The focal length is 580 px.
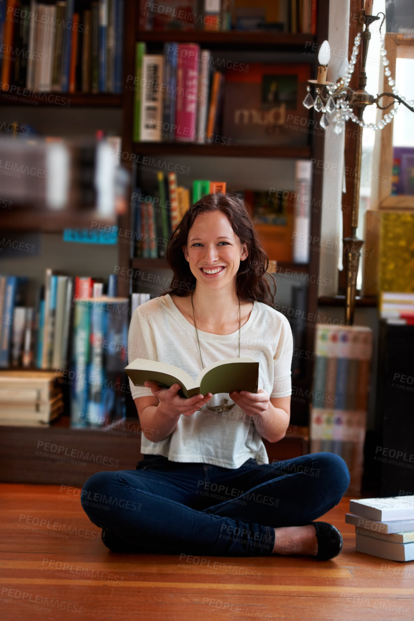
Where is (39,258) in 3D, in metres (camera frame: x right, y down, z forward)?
(-0.67, -0.21, 2.30)

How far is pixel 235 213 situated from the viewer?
1511 mm

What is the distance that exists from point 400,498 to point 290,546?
378 mm

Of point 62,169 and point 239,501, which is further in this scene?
point 62,169

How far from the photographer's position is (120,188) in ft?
6.86

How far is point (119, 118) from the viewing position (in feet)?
7.48

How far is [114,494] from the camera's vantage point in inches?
51.8

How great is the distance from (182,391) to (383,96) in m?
1.44

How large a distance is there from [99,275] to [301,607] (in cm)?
147

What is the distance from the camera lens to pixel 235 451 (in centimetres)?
148

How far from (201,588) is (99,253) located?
1.41 metres

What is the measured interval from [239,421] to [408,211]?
1.18 meters

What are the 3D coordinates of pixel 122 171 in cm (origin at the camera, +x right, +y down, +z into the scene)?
(-31, -50, 209)

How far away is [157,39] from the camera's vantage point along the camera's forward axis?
6.71ft

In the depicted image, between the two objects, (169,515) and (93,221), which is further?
(93,221)

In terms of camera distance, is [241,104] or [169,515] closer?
[169,515]

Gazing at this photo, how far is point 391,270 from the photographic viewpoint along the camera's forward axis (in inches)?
80.7

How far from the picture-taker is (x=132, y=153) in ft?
6.82

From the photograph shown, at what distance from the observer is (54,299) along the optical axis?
215cm

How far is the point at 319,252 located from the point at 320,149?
359mm

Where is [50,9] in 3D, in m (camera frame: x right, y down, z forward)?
(-0.56, -1.08, 2.08)
